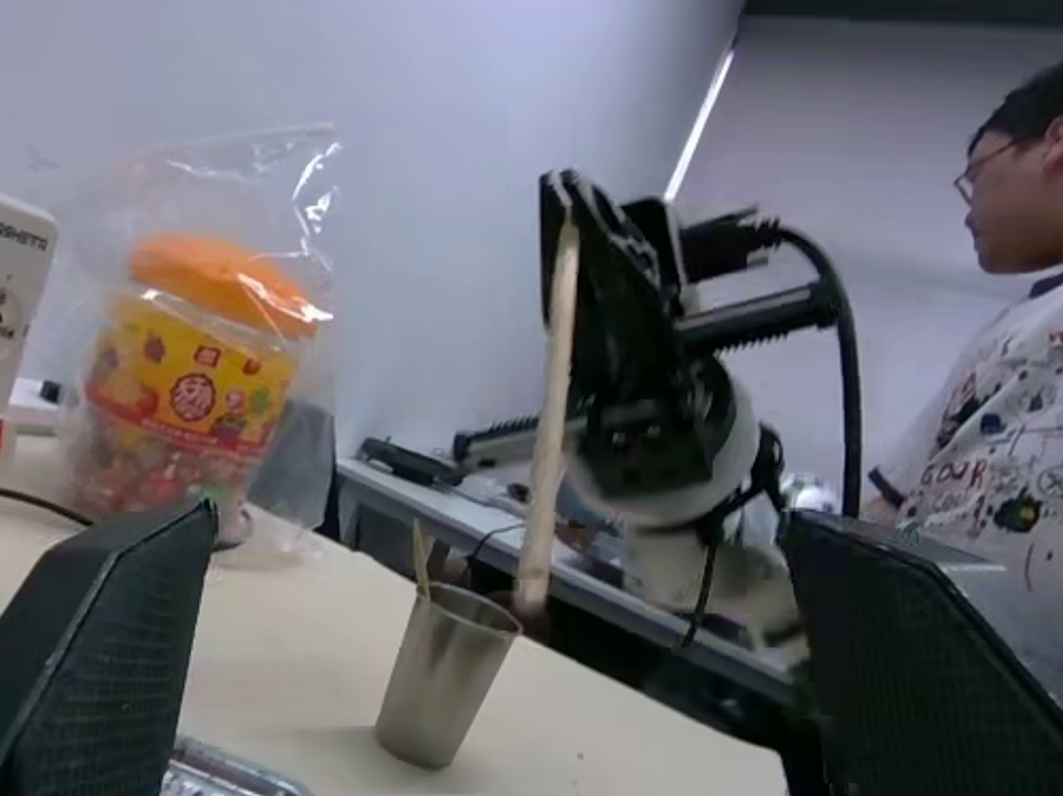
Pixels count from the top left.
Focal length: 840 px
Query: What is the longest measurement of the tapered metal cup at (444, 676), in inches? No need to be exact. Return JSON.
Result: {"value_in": 4}
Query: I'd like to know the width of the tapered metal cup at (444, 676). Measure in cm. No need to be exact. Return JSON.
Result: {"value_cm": 5}
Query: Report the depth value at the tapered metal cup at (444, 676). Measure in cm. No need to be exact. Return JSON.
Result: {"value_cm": 43}
